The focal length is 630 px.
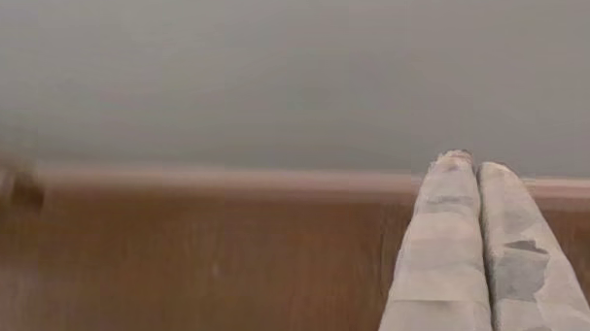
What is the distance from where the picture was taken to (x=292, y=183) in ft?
2.873

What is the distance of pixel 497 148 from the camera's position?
63.7cm

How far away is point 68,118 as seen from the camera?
0.790m

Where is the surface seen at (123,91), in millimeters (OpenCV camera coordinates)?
(-167, -73, 682)

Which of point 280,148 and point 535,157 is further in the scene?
point 280,148

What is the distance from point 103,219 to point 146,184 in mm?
103

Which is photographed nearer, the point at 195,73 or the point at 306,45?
the point at 306,45

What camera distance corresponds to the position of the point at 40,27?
570 millimetres

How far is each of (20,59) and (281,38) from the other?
27.2 centimetres

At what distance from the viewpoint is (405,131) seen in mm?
644

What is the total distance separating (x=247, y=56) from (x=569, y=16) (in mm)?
269

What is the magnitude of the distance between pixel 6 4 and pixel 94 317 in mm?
577

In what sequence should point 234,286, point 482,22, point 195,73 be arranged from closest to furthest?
1. point 482,22
2. point 195,73
3. point 234,286

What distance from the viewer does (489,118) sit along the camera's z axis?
57.4 centimetres

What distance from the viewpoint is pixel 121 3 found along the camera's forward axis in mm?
505

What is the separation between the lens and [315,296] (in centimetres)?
86.8

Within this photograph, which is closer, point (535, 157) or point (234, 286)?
point (535, 157)

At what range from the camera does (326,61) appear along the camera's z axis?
0.533 m

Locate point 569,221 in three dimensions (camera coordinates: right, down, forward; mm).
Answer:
(358, 72, 765)

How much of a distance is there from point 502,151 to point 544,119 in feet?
0.308

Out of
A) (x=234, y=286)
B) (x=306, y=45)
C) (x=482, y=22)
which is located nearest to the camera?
(x=482, y=22)

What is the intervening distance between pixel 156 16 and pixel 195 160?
38.6 centimetres

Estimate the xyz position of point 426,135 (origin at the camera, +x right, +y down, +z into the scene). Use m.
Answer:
(0.138, -0.032, 0.644)
